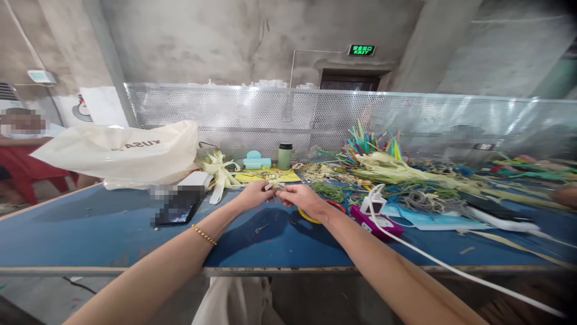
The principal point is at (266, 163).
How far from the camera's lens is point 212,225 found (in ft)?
0.805

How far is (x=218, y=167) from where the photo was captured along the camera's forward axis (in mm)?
532

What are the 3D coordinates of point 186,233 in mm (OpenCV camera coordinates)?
(-131, 152, 229)

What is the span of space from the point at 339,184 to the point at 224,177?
0.459 metres

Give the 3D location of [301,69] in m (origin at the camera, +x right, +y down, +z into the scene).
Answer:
(0.489, -1.743, 1.958)

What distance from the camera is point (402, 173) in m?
0.545

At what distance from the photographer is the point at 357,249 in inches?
9.23

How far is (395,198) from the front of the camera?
41.0cm

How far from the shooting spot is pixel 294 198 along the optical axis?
0.995ft

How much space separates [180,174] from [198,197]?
0.546 ft

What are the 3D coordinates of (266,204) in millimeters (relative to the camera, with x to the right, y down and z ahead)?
(-1, 164, 423)

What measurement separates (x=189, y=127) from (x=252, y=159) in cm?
36.2

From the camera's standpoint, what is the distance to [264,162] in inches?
28.83

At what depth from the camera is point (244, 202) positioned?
0.942 feet

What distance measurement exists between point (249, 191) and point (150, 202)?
0.995 ft

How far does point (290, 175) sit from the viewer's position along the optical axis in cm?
66.9

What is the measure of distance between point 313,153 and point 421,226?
720 millimetres
